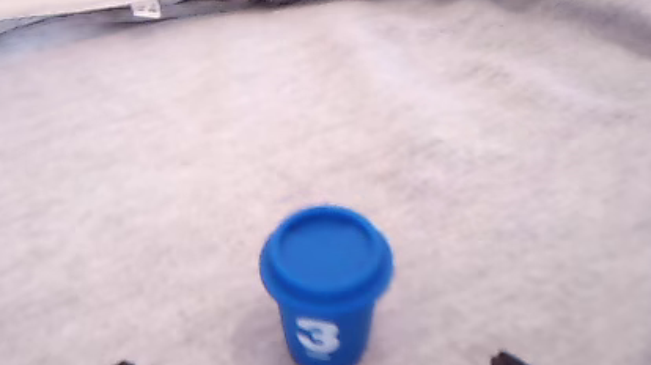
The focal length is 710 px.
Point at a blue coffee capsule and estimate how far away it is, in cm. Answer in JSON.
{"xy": [326, 285], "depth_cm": 17.5}
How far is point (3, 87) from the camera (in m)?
0.321
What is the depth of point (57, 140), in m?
0.291
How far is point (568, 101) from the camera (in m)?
0.301
